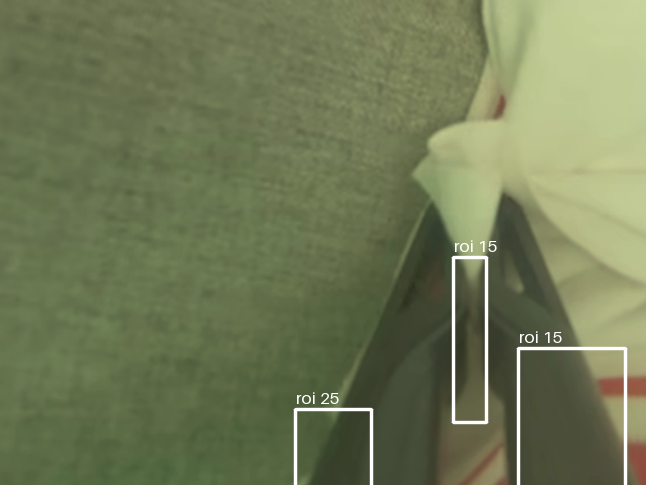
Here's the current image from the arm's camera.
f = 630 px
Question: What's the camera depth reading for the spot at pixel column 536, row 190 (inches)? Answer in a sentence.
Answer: The camera sees the spot at pixel column 536, row 190 at a depth of 3.8 inches.

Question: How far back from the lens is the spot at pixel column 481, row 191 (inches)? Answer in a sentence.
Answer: The depth of the spot at pixel column 481, row 191 is 3.7 inches.

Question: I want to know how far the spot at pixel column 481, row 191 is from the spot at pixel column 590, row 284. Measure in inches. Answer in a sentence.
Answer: In the real scene, the spot at pixel column 481, row 191 and the spot at pixel column 590, row 284 are separated by 1.1 inches, point to point.

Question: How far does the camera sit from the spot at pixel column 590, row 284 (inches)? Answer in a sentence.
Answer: The spot at pixel column 590, row 284 appears at a camera distance of 4.0 inches.

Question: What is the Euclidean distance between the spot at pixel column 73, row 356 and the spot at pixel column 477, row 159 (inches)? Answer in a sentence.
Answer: The segment joining the spot at pixel column 73, row 356 and the spot at pixel column 477, row 159 has a length of 2.5 inches.

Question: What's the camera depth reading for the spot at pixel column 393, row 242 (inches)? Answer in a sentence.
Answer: Seen from the camera, the spot at pixel column 393, row 242 lies at a depth of 4.1 inches.

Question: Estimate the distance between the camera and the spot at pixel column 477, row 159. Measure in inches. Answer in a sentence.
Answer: From where the picture was taken, the spot at pixel column 477, row 159 is about 3.8 inches away.

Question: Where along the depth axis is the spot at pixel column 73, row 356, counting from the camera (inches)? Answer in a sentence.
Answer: In this image, the depth of the spot at pixel column 73, row 356 is roughly 4.0 inches.

